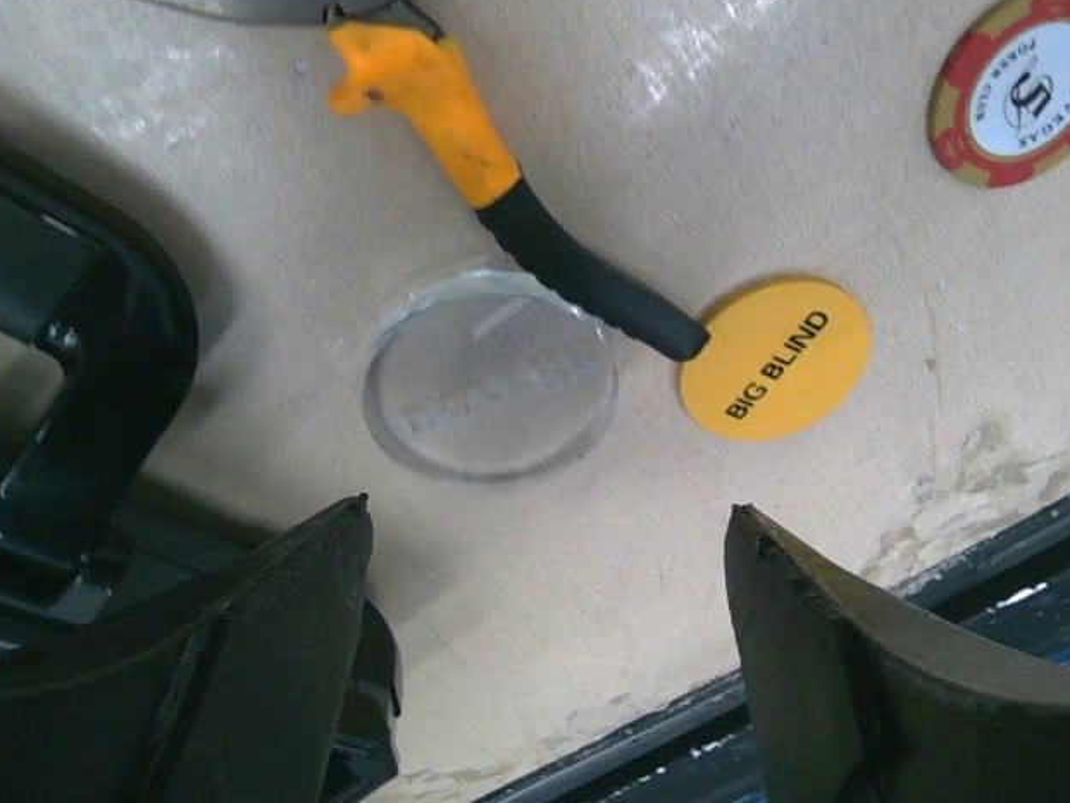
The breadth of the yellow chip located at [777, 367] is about 47 mm.
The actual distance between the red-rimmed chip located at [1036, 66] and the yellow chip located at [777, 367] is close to 80 mm.
